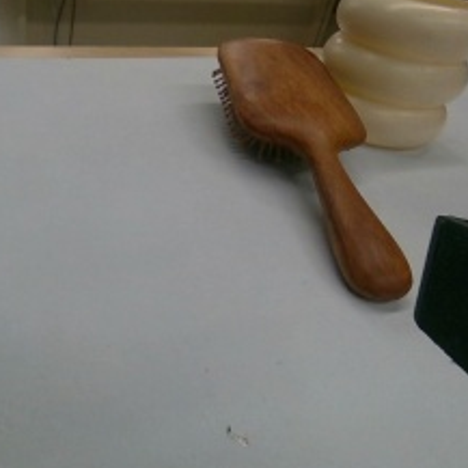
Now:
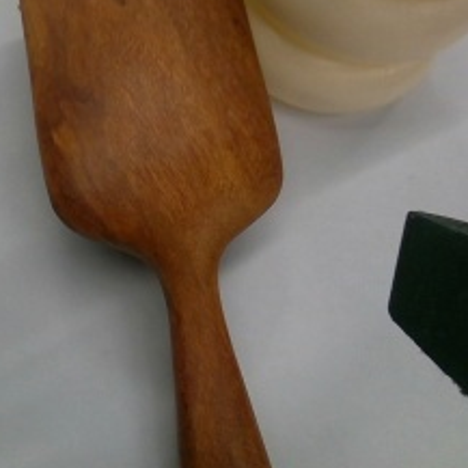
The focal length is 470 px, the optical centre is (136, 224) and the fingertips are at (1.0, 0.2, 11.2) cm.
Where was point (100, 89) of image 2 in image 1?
[268, 83]
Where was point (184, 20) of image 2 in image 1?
[305, 69]
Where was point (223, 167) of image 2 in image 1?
[335, 114]
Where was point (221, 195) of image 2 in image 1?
[335, 122]
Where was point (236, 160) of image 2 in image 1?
[341, 114]
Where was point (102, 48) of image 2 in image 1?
[267, 72]
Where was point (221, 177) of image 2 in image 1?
[334, 117]
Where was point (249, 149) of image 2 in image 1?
[346, 113]
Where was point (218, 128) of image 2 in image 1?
[329, 102]
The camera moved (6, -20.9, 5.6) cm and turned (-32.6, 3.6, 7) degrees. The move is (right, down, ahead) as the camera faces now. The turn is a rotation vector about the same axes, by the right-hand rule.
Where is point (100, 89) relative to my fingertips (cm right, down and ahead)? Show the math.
Match in image 1: (268, 83)
Lens distortion: small
Without the rotation = (268, 83) rotated by (32.6, -3.6, -7) degrees = (243, -339)
Shift in y = -339 - 89 = -428 px
Pixels from centre = -339 - 224 = -563 px
Depth = (focal length * move down - pixels from centre * move ahead) / shift = (470 * (-20.9) - (-563) * 5.6) / (-428) = (-9823 - (-3152.8)) / (-428) = -6670.2 / (-428) = 15.6 cm
Right of the camera = (x - centre x) * depth / focal length = (100 - 136) * 15.6 / 470 = -1.2 cm
Down from the camera = (y - centre y) * depth / focal length = (89 - 224) * 15.6 / 470 = -4.5 cm
Offset = (right, down, depth) - fingertips = (-1.2, -4.5, 15.6) - (1.0, 0.2, 11.2) = (-2.2, -4.7, 4.4) cm
Is that point where the fingertips would close? no
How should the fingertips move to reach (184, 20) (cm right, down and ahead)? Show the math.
Match in image 1: (305, 69)
Lens distortion: small
Without the rotation = (305, 69) rotated by (32.6, -3.6, -7) degrees = (298, -375)
Shift in y = -375 - 20 = -395 px
Pixels from centre = -375 - 224 = -599 px
Depth = (focal length * move down - pixels from centre * move ahead) / shift = (470 * (-20.9) - (-599) * 5.6) / (-395) = (-9823 - (-3354.4)) / (-395) = -6468.6 / (-395) = 16.4 cm
Right of the camera = (x - centre x) * depth / focal length = (184 - 136) * 16.4 / 470 = 1.7 cm
Down from the camera = (y - centre y) * depth / focal length = (20 - 224) * 16.4 / 470 = -7.1 cm
Offset = (right, down, depth) - fingertips = (1.7, -7.1, 16.4) - (1.0, 0.2, 11.2) = (0.7, -7.3, 5.2) cm
Is that point where the fingertips would close? no
